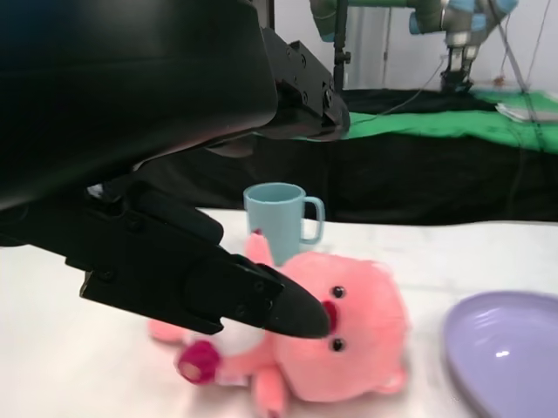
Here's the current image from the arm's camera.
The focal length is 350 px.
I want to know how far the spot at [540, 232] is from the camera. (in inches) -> 22.1 inches.
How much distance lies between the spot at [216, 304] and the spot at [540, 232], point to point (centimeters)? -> 64.0 centimeters.
